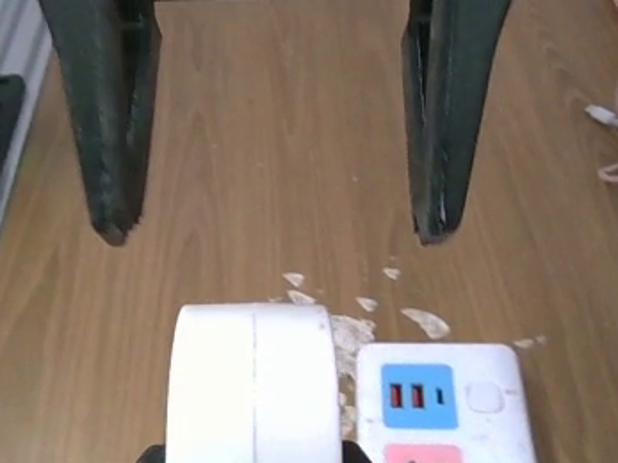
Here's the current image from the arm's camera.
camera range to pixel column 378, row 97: 21.2 in.
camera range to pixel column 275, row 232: 17.8 in.
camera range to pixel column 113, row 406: 14.6 in.
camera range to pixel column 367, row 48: 22.8 in.
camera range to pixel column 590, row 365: 15.0 in.
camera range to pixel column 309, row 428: 2.6 in.
